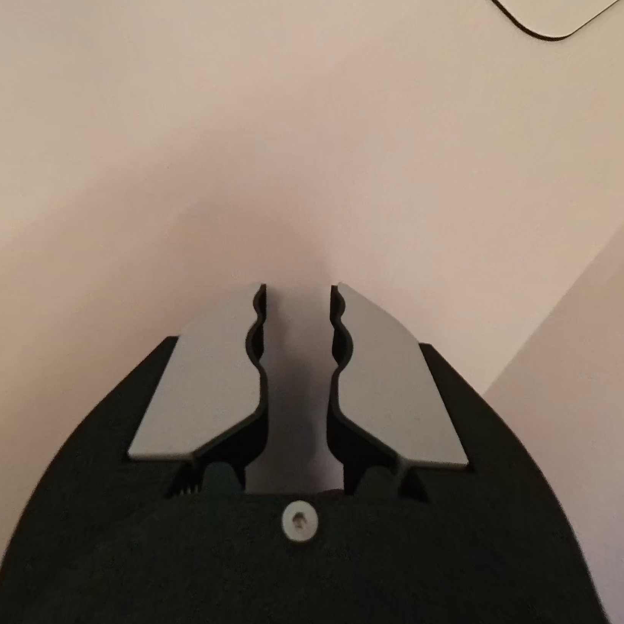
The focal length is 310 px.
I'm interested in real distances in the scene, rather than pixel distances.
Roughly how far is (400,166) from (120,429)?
0.17m

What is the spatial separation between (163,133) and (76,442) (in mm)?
150

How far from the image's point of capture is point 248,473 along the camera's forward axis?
13.2cm

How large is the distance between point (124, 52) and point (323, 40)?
110mm

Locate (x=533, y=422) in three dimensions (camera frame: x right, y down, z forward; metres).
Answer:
(0.109, 0.054, 0.159)

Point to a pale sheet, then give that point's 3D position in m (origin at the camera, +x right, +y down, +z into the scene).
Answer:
(586, 335), at (0.146, 0.012, 0.173)

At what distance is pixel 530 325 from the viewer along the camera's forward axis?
0.17m

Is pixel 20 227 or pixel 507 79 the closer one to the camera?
pixel 20 227

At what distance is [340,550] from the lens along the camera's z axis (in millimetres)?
46

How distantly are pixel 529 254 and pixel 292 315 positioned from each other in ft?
0.45

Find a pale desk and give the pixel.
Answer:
[169,97]

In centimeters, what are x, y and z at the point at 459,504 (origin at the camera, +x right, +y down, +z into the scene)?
(2.6, 3.4, 5.6)

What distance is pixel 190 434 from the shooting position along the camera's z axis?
2.53 inches

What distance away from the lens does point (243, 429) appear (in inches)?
2.71

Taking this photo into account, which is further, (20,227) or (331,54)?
(331,54)

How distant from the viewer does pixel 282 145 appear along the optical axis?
0.16 m

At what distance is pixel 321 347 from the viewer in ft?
0.48

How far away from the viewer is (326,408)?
14.3 centimetres

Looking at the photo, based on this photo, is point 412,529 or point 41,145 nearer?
point 412,529
